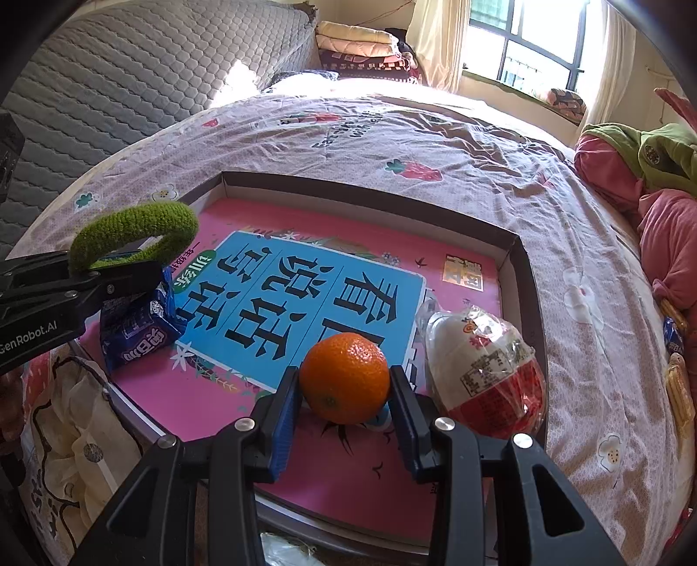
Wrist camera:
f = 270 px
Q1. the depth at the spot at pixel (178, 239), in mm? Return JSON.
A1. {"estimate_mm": 121}

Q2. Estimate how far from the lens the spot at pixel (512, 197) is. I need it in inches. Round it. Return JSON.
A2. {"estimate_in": 12}

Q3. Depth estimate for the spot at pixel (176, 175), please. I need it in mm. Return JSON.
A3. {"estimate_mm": 277}

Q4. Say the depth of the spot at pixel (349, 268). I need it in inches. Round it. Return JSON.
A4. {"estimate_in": 7}

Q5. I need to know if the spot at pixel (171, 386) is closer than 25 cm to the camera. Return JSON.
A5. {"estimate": true}

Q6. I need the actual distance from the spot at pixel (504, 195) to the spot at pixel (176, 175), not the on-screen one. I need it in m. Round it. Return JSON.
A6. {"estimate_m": 0.45}

